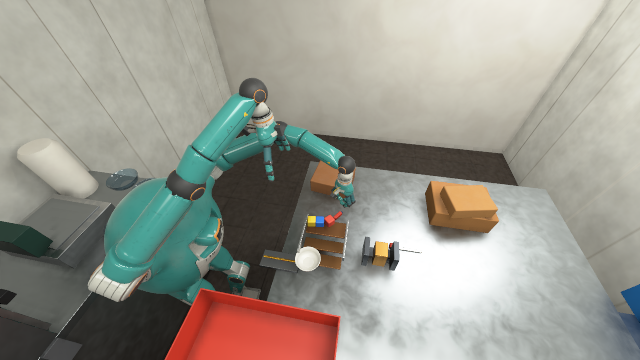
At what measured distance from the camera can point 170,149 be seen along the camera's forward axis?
6.733 ft

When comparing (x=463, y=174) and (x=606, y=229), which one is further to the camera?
(x=463, y=174)

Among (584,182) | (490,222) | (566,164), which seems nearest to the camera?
(490,222)

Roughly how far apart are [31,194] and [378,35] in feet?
8.33

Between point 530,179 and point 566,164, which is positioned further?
point 530,179

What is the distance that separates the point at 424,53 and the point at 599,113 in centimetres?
130.7

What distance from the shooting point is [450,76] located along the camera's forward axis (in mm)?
2297

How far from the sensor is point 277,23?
2.24 metres

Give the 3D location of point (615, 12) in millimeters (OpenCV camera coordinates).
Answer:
(2030, -1151, 1686)

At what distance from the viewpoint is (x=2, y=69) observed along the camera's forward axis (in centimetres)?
104.9

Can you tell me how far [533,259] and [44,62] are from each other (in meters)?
2.40

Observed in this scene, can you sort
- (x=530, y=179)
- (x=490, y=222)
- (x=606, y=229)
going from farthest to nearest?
(x=530, y=179) → (x=606, y=229) → (x=490, y=222)

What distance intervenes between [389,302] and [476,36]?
225.0 cm

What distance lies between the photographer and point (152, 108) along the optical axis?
5.985 ft

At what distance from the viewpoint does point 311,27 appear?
221.6 centimetres

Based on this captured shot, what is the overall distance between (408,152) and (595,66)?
1.51m

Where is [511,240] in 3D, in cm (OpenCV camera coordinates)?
(85.1, 26.9, 109.0)

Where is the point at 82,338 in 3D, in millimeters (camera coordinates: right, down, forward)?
(-922, 615, 952)

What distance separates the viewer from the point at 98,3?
1380mm

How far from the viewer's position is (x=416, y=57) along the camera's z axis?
2.23 metres

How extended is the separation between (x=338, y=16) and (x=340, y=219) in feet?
6.09

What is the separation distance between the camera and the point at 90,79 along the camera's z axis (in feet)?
4.56

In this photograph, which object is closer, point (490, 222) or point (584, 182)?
point (490, 222)
